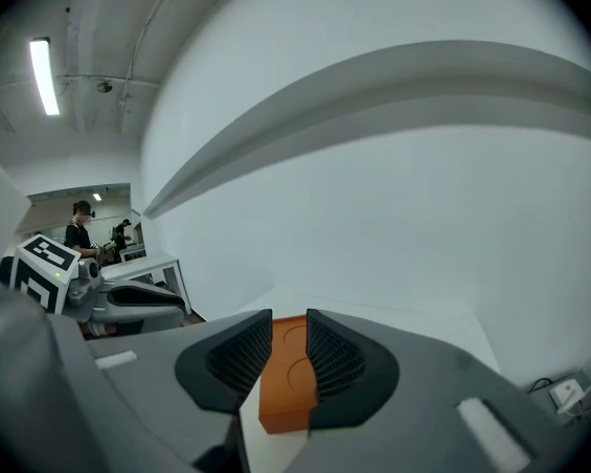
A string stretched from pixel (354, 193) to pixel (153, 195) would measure 1903 mm.
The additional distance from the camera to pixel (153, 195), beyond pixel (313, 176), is 787 mm.
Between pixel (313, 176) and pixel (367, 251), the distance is 304 mm.
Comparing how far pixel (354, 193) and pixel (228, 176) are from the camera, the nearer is pixel (354, 193).
